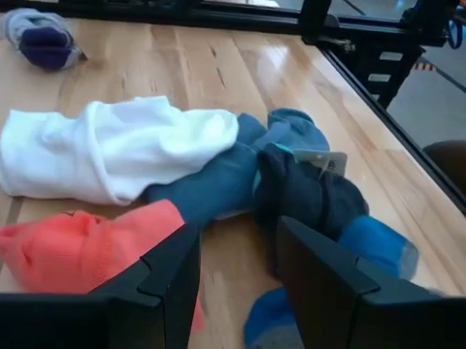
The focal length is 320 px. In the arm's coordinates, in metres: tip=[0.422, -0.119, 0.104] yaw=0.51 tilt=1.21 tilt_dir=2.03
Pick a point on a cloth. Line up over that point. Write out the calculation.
Cloth: pixel (135, 143)
Where the gripper would land: (207, 347)
Error right in the picture ≈ -0.057 m
Error up in the picture ≈ 0.101 m
Picture right, in the arm's axes = (cos(yaw), sin(yaw)) = (cos(0.51), sin(0.51)) = (0.873, 0.488)
Picture up, in the arm's axes = (-sin(yaw), cos(yaw)) = (-0.488, 0.873)
Move = error right · picture right + error up · picture up = -0.057 · (0.873, 0.488) + 0.101 · (-0.488, 0.873) = (-0.099, 0.060) m
Goal = tip + move = (0.422, -0.119) + (-0.099, 0.060) = (0.323, -0.059) m
Distance to move = √((-0.099)² + 0.060²) = 0.116 m
Lined up before moving (within 0.02 m)? 0.116 ≥ 0.02, so no
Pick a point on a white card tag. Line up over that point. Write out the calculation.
White card tag: pixel (329, 160)
Where the gripper would land: (207, 347)
Error right in the picture ≈ 0.074 m
Error up in the picture ≈ 0.100 m
Picture right, in the arm's axes = (cos(yaw), sin(yaw)) = (cos(0.51), sin(0.51)) = (0.873, 0.488)
Picture up, in the arm's axes = (-sin(yaw), cos(yaw)) = (-0.488, 0.873)
Move = error right · picture right + error up · picture up = 0.074 · (0.873, 0.488) + 0.100 · (-0.488, 0.873) = (0.016, 0.123) m
Goal = tip + move = (0.422, -0.119) + (0.016, 0.123) = (0.438, 0.004) m
Distance to move = √(0.016² + 0.123²) = 0.124 m
Lined up before moving (within 0.02 m)? 0.124 ≥ 0.02, so no
